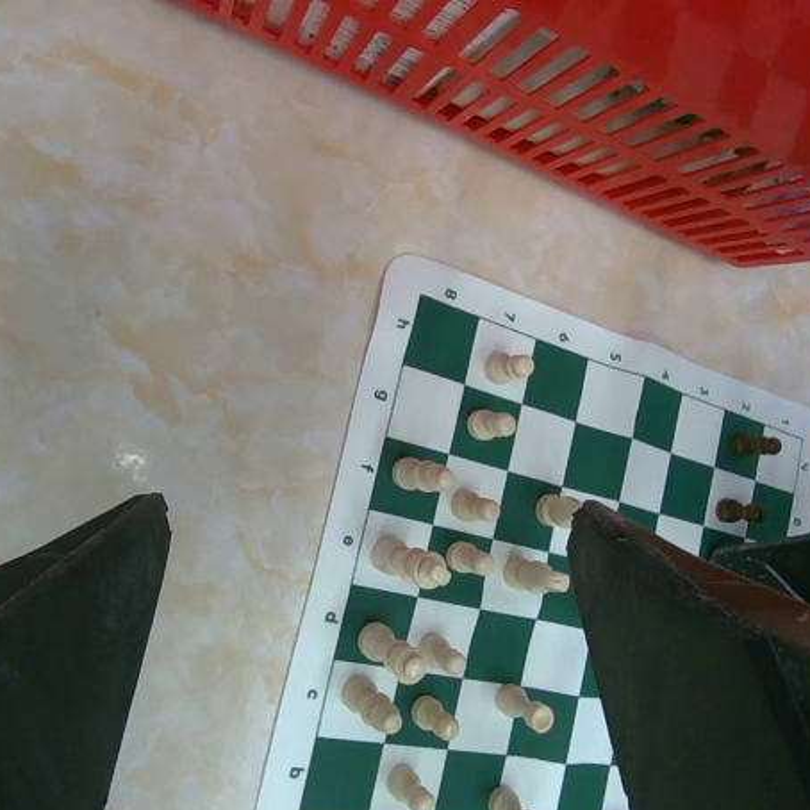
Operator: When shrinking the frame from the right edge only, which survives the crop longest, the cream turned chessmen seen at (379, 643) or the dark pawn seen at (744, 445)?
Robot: The cream turned chessmen.
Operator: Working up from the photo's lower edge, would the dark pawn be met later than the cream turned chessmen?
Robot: Yes.
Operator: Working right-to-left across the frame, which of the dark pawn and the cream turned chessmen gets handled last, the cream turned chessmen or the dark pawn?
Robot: The cream turned chessmen.
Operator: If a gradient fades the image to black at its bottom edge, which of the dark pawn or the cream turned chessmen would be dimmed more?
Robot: The cream turned chessmen.
